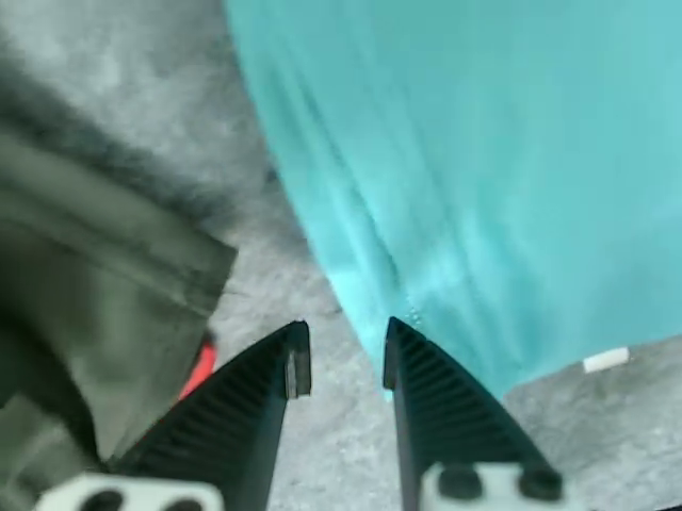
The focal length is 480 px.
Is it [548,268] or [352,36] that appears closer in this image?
[352,36]

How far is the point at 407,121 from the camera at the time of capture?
0.123 m

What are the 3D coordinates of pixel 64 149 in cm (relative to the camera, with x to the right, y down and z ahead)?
(-6.0, -2.3, 10.9)

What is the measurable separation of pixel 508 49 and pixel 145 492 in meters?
0.116

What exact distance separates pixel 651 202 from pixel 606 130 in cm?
3.2

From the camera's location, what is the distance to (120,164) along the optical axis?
0.113 metres

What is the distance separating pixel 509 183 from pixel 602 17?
0.044 metres

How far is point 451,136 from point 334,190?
0.034m

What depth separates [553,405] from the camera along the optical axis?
19.5 centimetres

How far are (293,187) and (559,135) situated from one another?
0.072 m

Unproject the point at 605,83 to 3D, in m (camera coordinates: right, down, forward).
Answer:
(0.069, -0.043, 0.123)

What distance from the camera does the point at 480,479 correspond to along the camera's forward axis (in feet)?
0.251

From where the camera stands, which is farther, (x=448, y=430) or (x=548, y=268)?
(x=548, y=268)

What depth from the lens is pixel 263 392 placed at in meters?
0.102

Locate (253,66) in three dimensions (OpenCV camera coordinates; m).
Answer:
(-0.017, -0.041, 0.107)

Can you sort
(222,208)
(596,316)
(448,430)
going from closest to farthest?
(448,430) < (222,208) < (596,316)

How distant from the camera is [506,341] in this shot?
16.5cm

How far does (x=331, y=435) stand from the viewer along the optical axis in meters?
0.183

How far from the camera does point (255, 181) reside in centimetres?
12.0

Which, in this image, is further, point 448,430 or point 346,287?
point 346,287

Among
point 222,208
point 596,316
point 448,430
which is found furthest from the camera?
point 596,316

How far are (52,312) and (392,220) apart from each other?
0.300 feet

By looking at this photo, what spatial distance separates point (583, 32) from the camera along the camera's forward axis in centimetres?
11.4
